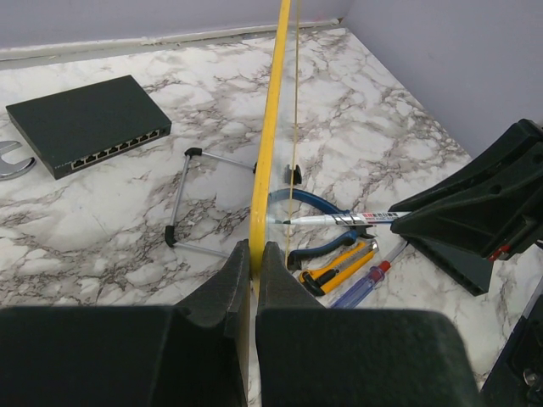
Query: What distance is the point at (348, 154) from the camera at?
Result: Roughly 59.3 centimetres.
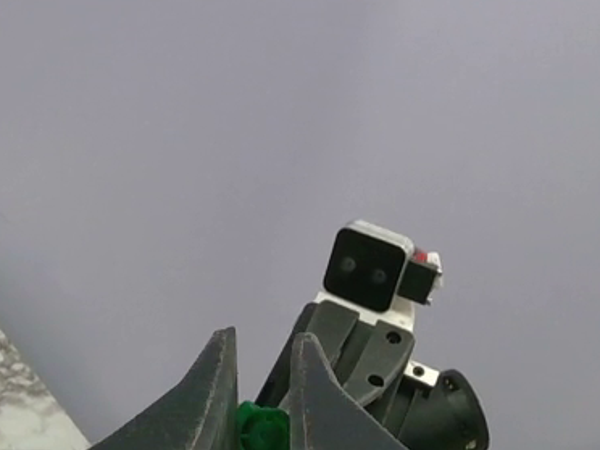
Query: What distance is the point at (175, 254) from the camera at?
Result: Roughly 79.5 centimetres.
